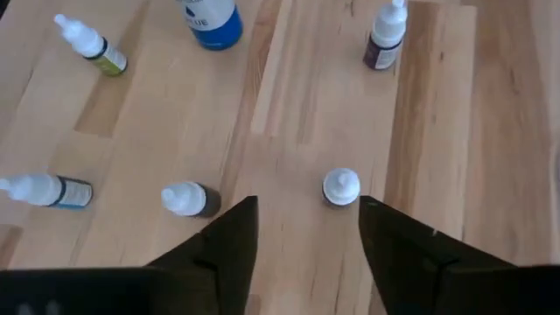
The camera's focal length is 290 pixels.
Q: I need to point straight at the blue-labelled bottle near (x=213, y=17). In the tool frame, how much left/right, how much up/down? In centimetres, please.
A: The in-plane displacement from the gripper axis to the blue-labelled bottle near (x=213, y=17) amounts to 5.3 cm to the left and 7.5 cm up.
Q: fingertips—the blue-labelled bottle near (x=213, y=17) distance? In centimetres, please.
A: Close to 13.0 cm.
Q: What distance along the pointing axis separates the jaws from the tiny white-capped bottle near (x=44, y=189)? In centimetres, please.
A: The tiny white-capped bottle near (x=44, y=189) is 3.9 cm ahead.
